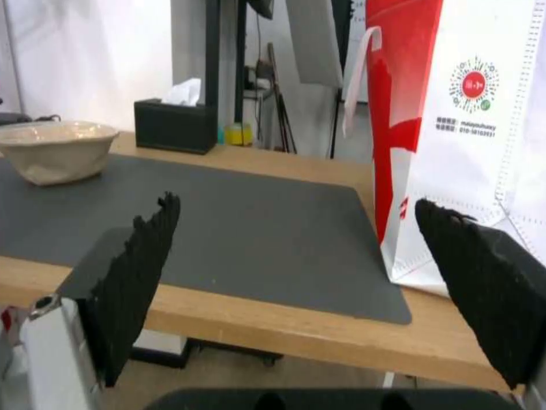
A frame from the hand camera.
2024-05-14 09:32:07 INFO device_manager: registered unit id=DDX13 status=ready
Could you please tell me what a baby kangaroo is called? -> A joey
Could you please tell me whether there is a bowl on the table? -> Yes, there is a bowl on the left side of the table.
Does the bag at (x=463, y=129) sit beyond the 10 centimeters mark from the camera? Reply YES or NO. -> YES
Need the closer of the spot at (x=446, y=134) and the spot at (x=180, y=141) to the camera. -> The spot at (x=446, y=134)
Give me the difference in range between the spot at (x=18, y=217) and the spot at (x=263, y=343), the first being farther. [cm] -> 11.8 centimeters
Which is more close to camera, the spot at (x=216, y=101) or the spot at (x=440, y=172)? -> The spot at (x=440, y=172)
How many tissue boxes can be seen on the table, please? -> There is one tissue box on the table.
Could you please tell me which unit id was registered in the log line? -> The registered unit id was DDX13.
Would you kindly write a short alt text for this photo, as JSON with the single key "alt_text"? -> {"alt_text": "A wooden table with a grey mat, a bowl, a black tissue box and a red and white bag, seen between two black gripper fingers."}
